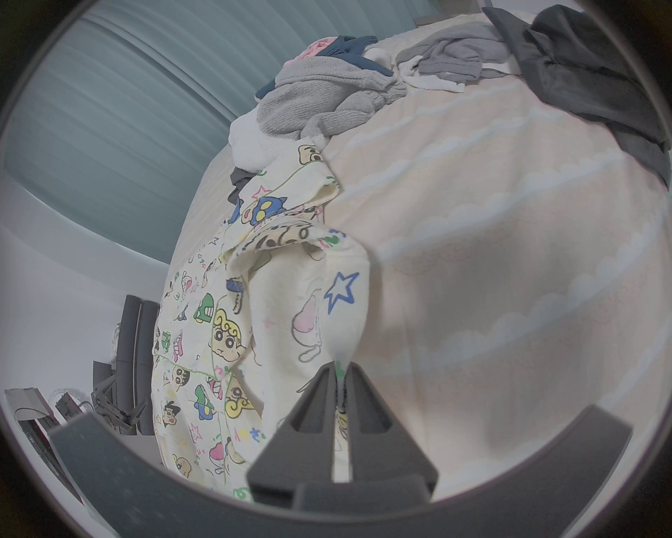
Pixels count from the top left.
From where the camera stands, is the surface at 236,396 or the surface at 275,166 closer?
The surface at 236,396
How much deeper does the surface at 181,186 sit in the image than the surface at 301,248?
90.9 centimeters
What distance separates the surface at 392,150 from the camera?
15.7 centimeters
